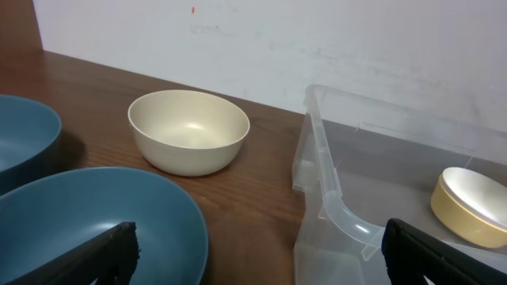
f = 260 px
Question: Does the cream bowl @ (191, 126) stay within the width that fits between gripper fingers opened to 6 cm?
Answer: no

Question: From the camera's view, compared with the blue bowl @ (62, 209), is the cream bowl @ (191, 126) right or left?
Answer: right

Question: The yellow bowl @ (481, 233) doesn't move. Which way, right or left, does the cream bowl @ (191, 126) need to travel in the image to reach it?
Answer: right

